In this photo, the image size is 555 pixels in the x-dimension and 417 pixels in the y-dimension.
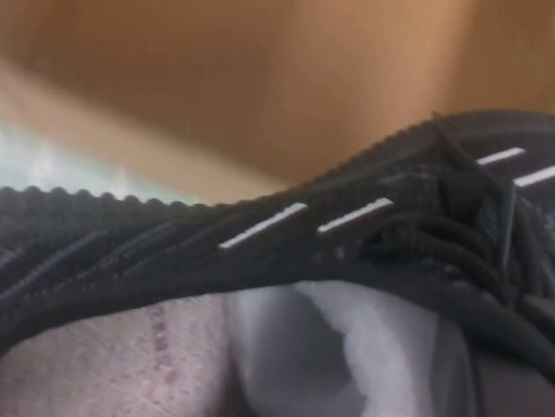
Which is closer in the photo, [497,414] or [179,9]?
[497,414]

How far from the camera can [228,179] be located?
0.312m

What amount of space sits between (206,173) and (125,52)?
0.136 metres

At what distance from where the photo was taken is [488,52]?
0.434 m

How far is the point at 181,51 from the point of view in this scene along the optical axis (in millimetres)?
413

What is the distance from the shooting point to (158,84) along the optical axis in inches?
16.03

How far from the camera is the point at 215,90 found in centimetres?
41.0

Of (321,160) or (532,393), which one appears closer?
(532,393)

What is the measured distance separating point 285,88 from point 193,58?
0.060 m

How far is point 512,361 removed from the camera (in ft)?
0.301

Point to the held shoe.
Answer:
(125, 267)

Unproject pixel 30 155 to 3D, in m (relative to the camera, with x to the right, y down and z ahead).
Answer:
(-0.152, -0.033, 0.400)

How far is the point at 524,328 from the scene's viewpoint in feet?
0.331

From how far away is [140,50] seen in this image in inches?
16.13

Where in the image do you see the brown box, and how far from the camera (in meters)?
[233,51], 0.417 meters

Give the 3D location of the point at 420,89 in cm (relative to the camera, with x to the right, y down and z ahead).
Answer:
(9.1, -7.6, 42.6)

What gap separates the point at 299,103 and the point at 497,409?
34.7 centimetres

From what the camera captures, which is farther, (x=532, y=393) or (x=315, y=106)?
(x=315, y=106)

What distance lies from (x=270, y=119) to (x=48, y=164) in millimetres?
140
